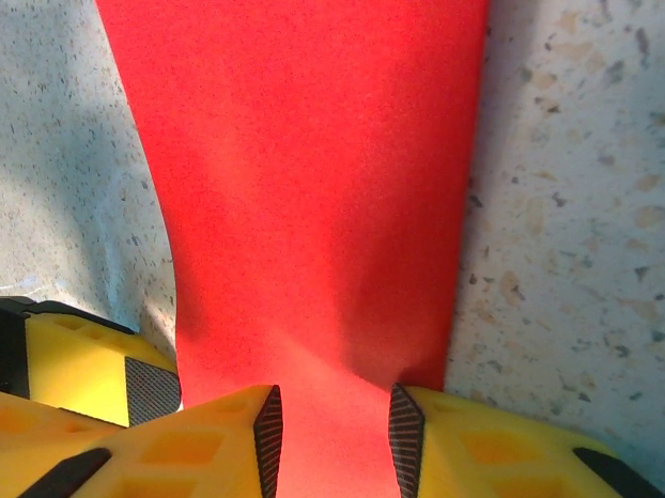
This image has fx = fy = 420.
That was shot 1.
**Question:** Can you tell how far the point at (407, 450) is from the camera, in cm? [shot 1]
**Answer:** 8.2

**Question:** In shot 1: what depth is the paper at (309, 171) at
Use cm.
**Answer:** 9.1

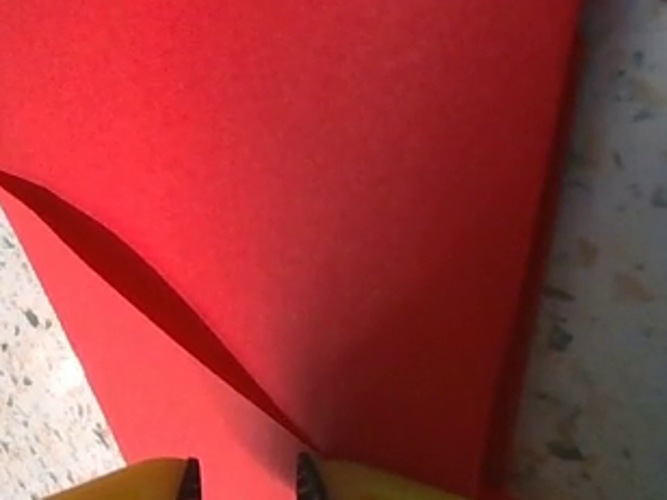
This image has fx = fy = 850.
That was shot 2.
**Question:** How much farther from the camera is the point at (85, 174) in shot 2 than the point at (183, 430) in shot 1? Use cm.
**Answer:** 4.9

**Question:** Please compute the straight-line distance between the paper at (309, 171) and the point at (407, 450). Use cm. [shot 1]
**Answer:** 6.0

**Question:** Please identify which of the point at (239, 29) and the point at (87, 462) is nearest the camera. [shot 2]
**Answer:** point at (239, 29)

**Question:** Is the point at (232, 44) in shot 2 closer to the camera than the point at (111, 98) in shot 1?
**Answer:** Yes

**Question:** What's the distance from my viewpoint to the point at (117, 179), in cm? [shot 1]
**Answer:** 15.9

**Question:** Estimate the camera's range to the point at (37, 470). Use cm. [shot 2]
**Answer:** 16.7

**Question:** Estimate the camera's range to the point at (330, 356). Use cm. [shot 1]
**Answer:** 10.2

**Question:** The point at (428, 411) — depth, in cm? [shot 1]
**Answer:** 7.4

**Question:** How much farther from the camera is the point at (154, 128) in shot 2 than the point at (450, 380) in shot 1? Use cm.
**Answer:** 2.1

